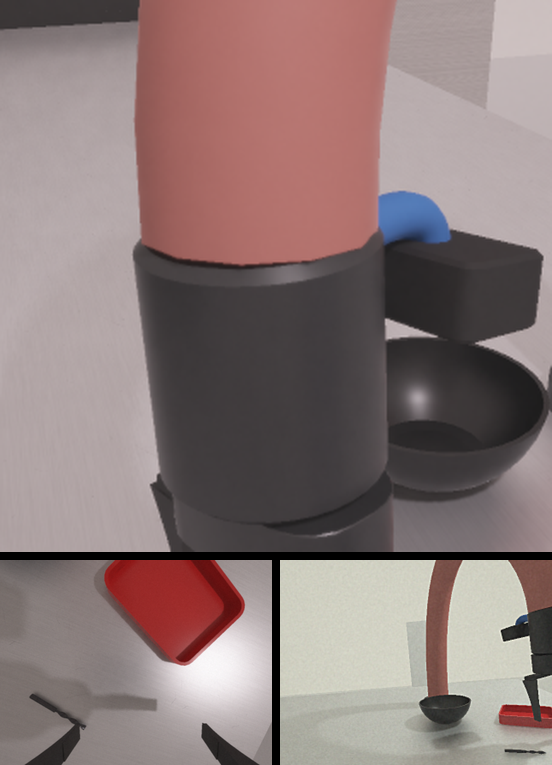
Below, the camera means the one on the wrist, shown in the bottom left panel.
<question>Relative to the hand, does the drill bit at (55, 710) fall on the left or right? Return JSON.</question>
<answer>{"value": "left"}</answer>
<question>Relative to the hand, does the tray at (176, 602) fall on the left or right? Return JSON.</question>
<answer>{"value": "right"}</answer>
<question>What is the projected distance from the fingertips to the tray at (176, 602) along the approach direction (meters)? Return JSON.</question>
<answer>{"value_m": 0.048}</answer>
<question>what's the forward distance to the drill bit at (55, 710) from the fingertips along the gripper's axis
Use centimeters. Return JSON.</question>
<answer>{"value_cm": 3.9}</answer>
